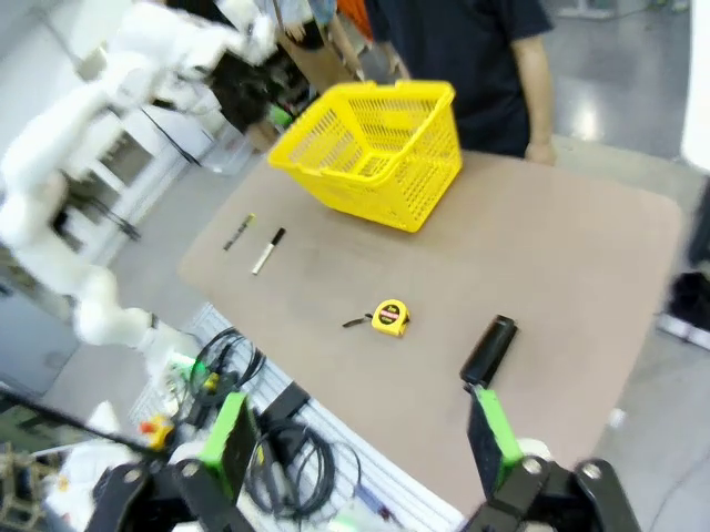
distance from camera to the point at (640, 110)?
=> Roughly 1702mm from the viewpoint.
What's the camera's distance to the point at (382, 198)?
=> That's 671mm.
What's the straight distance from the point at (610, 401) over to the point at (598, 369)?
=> I get 50mm.
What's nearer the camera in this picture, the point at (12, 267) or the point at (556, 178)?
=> The point at (556, 178) sits closer.
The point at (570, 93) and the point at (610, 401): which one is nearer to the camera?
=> Closer: the point at (610, 401)
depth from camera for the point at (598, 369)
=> 473mm from the camera.
